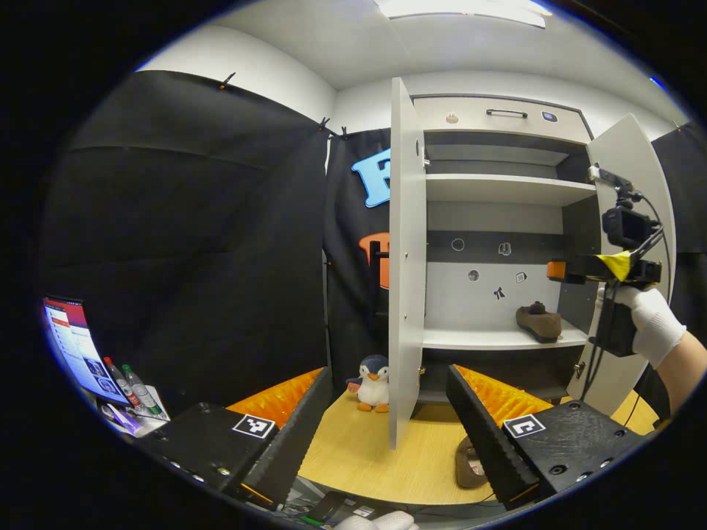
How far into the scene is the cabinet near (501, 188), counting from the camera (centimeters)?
approximately 46 cm
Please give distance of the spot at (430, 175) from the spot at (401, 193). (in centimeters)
approximately 26 cm
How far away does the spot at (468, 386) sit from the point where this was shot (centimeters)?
approximately 10 cm
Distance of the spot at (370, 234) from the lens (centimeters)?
approximately 105 cm
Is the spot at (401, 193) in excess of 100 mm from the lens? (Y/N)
Y
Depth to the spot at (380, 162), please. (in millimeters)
approximately 1022 mm
